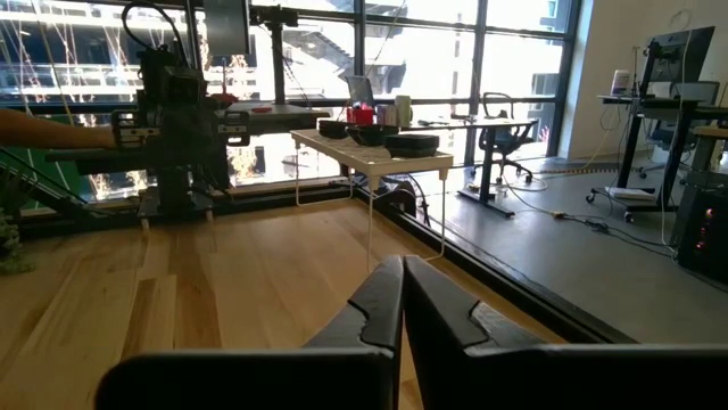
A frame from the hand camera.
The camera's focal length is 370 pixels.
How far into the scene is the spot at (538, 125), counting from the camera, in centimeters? The spot at (538, 125) sits about 436.6 cm away.
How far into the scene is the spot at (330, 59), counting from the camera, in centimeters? The spot at (330, 59) sits about 328.5 cm away.
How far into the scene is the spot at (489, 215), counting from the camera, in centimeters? The spot at (489, 215) sits about 317.1 cm away.
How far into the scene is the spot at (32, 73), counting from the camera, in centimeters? The spot at (32, 73) sits about 233.5 cm away.
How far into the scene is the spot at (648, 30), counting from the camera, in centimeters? The spot at (648, 30) sits about 403.7 cm away.
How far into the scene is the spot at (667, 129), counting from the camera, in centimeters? The spot at (667, 129) sits about 367.4 cm away.
